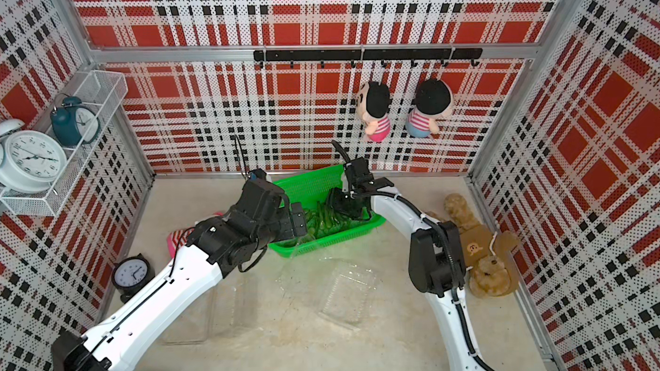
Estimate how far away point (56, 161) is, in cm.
68.2
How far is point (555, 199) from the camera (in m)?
0.90
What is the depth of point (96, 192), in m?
0.97
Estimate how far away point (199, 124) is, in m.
1.13
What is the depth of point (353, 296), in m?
0.95
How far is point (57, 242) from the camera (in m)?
0.81
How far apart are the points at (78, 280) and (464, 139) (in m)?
1.24
